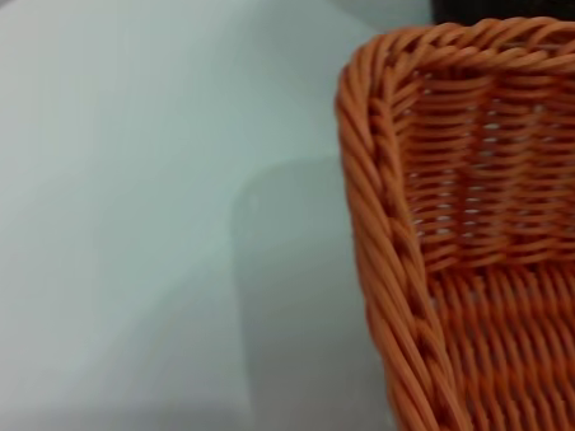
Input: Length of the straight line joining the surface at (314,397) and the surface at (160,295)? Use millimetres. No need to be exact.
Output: 83 millimeters
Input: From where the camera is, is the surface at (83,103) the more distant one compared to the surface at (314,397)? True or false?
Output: True
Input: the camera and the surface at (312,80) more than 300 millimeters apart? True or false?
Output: True
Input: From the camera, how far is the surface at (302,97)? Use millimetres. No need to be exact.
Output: 420 millimeters
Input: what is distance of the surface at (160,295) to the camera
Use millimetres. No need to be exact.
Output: 349 millimeters
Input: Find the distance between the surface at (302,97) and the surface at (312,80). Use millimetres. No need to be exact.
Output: 14 millimeters
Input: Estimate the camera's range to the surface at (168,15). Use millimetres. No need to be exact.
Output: 454 millimeters
